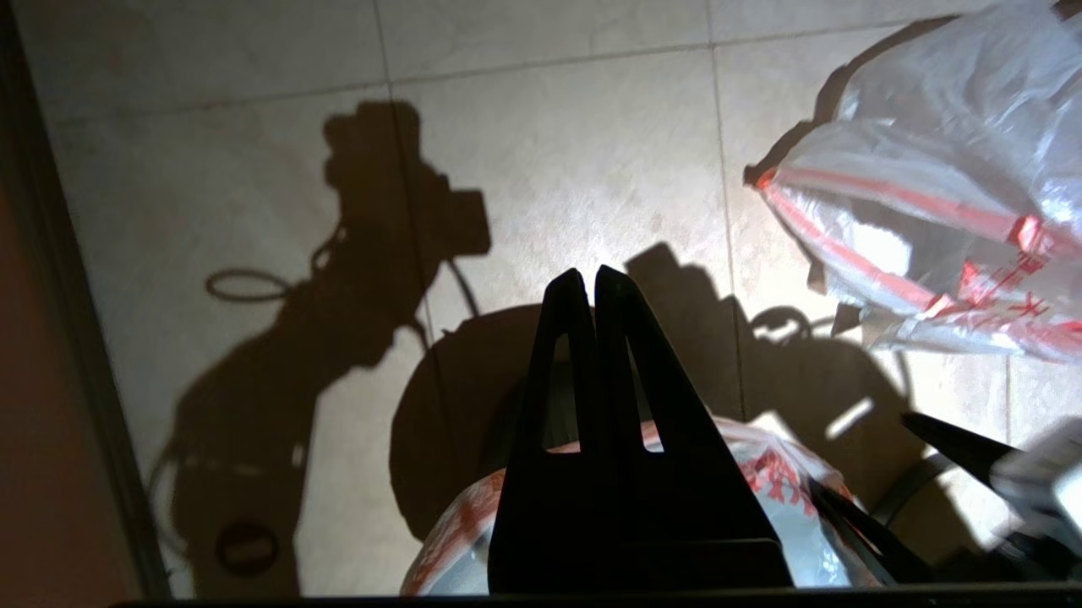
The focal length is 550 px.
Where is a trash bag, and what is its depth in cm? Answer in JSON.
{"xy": [922, 192], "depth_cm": 41.1}
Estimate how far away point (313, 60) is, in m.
0.50
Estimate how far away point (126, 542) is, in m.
0.53
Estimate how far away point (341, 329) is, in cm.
53.4
